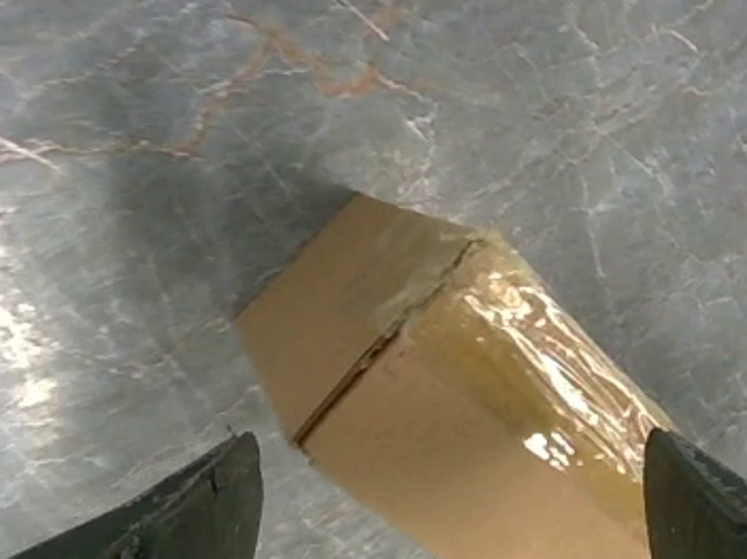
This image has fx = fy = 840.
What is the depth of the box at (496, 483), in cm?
16.0
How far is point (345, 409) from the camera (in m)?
0.148
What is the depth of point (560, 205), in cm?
25.2
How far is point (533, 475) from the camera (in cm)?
16.3
